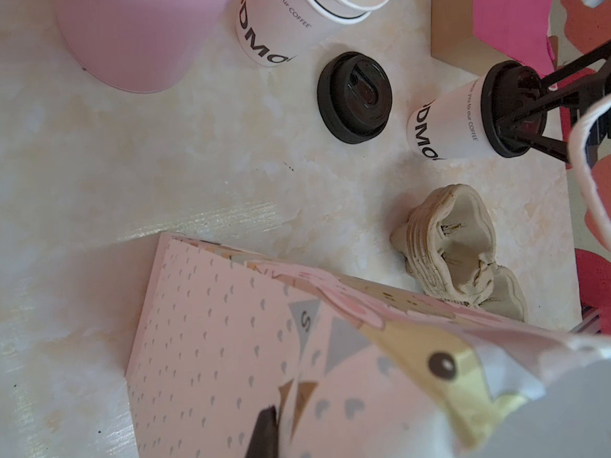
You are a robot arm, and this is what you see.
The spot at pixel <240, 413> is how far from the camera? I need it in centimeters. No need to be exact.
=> 11 cm
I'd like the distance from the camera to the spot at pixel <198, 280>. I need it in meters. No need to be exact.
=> 0.18 m
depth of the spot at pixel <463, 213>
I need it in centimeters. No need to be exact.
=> 42 cm
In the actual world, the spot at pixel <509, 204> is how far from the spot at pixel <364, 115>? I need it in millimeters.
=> 338 mm
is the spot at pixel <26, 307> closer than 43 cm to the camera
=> Yes
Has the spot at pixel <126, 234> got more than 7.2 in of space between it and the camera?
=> Yes
